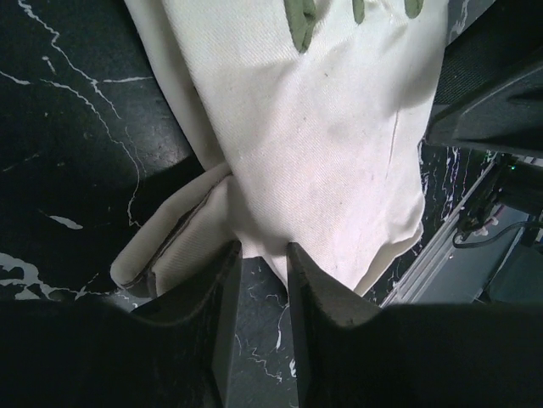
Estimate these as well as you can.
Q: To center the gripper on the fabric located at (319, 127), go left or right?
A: right
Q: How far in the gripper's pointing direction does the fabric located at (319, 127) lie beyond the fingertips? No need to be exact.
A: Estimated 0.03 metres.
